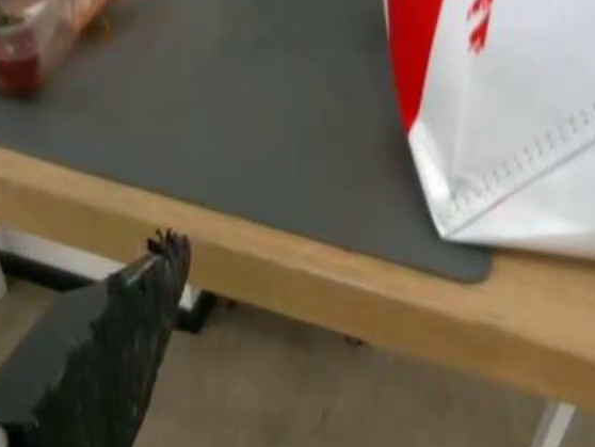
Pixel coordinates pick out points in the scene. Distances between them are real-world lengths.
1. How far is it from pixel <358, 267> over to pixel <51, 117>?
Roughly 17.2 centimeters
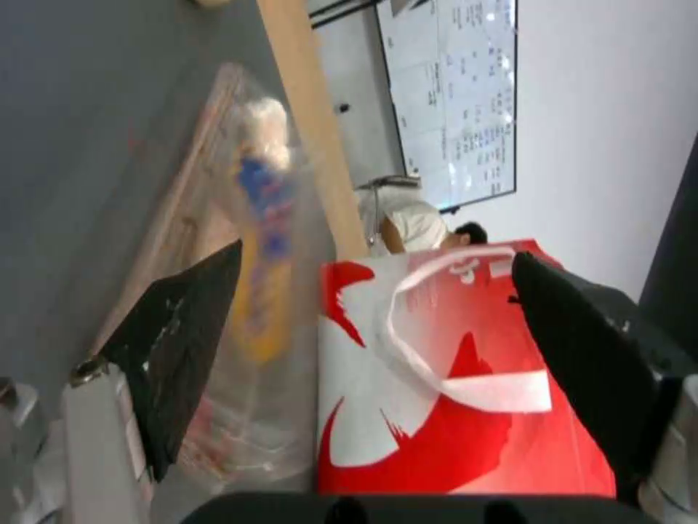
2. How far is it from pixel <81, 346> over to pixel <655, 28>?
Roughly 355.2 centimeters
